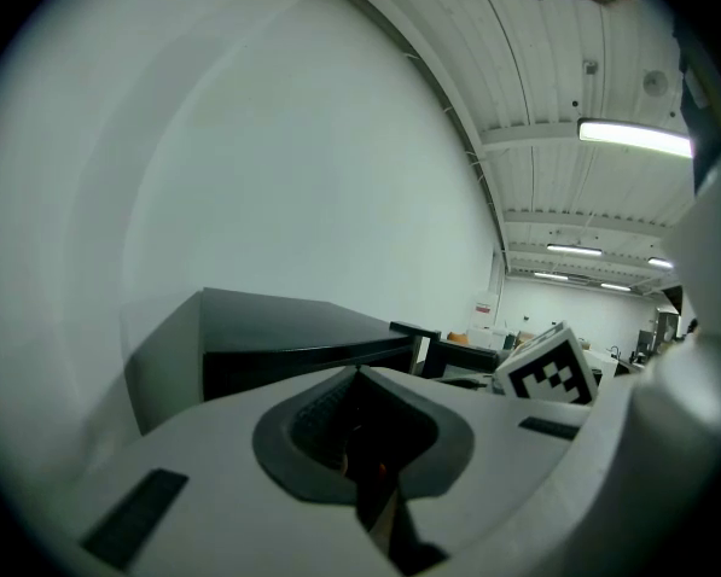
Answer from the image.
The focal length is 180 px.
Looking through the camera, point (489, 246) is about 244.2 cm away.
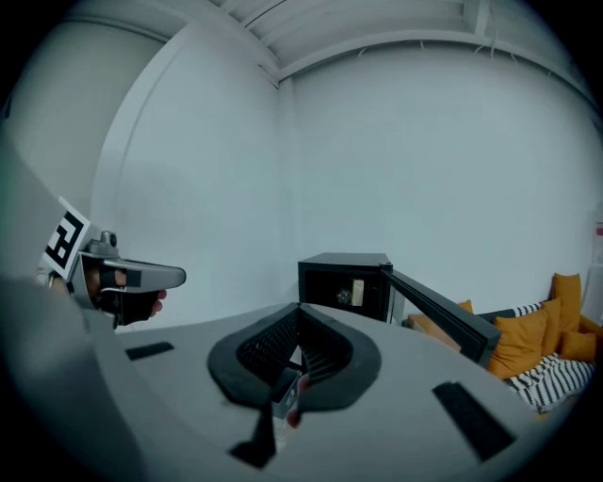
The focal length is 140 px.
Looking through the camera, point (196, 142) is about 53.1 cm away.
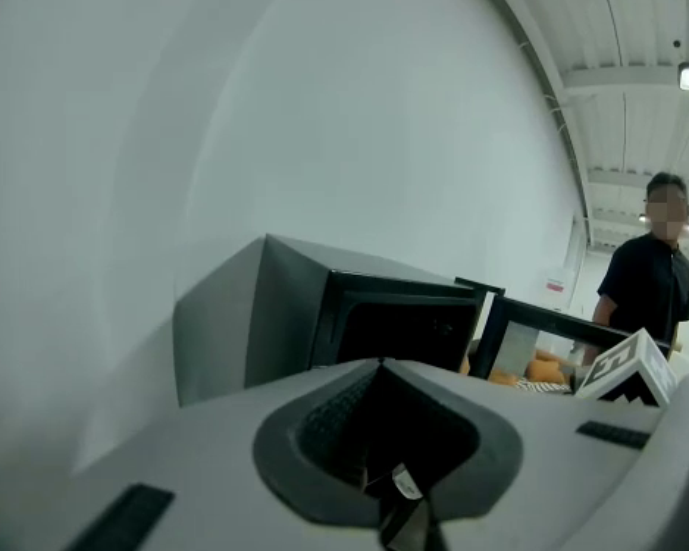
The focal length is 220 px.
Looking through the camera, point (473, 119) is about 71.2 cm away.
